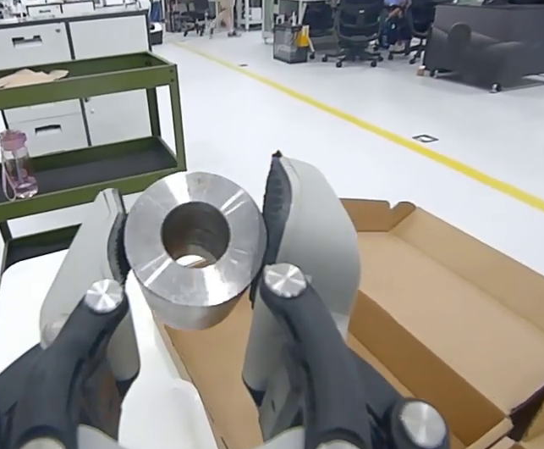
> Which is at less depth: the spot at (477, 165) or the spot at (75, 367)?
Comparing how far the spot at (477, 165) and the spot at (75, 367) are from the camera, the nearer is the spot at (75, 367).
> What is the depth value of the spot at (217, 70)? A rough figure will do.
The depth of the spot at (217, 70) is 4.1 m.
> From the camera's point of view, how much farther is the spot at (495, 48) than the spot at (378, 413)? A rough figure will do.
The offset in depth of the spot at (495, 48) relative to the spot at (378, 413) is 3.0 m.
